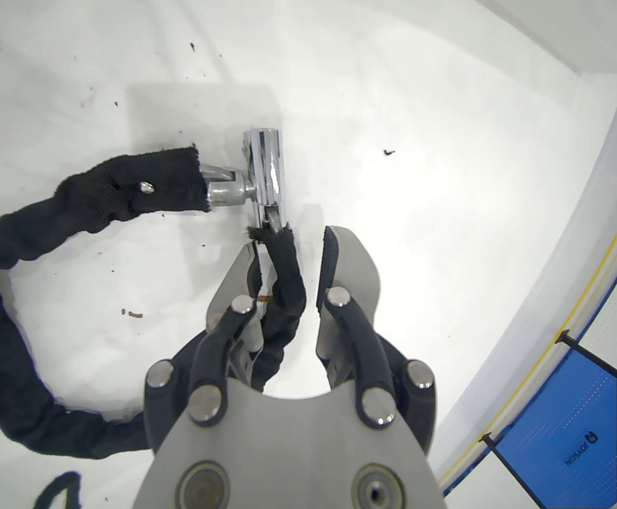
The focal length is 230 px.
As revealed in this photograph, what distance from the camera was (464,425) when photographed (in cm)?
193.9

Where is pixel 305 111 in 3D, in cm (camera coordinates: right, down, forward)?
(0.3, -7.0, 11.9)

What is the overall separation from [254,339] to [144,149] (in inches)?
4.00

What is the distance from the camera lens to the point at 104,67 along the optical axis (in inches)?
3.60

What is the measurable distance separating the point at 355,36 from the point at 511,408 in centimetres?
339.9

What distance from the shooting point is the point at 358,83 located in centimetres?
12.0

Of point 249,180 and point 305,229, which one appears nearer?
point 249,180

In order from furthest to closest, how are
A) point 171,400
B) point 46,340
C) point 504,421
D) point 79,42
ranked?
point 504,421 → point 46,340 → point 79,42 → point 171,400

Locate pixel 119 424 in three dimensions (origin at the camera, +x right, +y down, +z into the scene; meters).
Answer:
(-0.139, 0.140, 0.168)

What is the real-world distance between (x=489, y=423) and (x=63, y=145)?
3.423 m

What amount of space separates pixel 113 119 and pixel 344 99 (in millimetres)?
113

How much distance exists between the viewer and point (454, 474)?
98.05 inches

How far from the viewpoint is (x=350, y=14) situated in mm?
106

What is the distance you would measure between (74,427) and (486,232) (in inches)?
14.13

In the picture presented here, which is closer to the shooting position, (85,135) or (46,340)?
(85,135)

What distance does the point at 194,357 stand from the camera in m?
0.070

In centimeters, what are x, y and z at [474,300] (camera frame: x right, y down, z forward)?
(18.3, 5.7, 23.1)

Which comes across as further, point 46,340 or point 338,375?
point 46,340

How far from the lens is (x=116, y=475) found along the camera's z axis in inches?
7.90

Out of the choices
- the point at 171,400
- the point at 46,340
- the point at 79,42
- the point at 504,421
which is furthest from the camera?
the point at 504,421

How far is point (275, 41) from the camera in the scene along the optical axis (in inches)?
4.08

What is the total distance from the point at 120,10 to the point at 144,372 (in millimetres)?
207

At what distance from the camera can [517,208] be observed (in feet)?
0.631
